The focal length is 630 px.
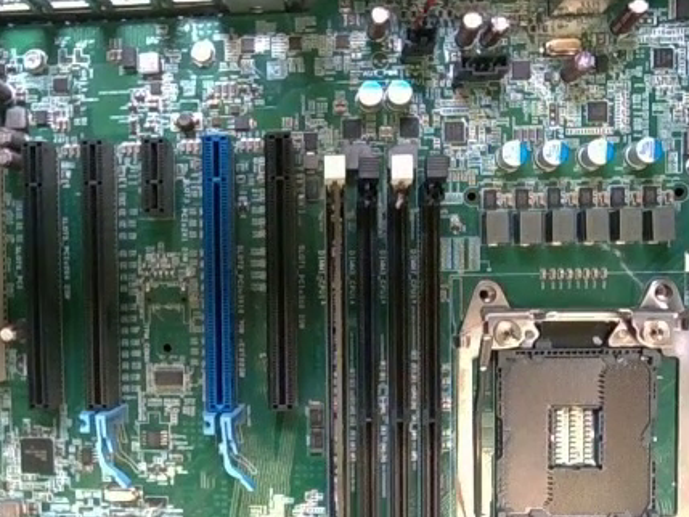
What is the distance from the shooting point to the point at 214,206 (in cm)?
20.5

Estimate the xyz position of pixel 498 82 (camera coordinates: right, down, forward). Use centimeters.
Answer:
(5.0, -5.7, 21.7)

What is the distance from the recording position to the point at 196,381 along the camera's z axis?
0.211 meters

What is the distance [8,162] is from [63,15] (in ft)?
0.177

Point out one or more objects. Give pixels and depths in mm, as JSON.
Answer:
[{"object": "bare processor socket", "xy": [575, 434], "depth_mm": 212}]

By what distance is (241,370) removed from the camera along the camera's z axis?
0.694 feet

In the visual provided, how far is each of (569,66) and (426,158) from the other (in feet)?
0.187

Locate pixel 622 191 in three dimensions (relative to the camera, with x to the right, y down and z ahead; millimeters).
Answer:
(90, -21, 216)

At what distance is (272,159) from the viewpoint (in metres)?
0.206

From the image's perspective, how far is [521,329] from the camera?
0.689 ft

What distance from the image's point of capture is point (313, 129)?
0.215 m

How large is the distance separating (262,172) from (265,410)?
81 millimetres

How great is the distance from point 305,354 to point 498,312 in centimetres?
6.5

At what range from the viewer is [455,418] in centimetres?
21.1

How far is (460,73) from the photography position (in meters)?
0.209
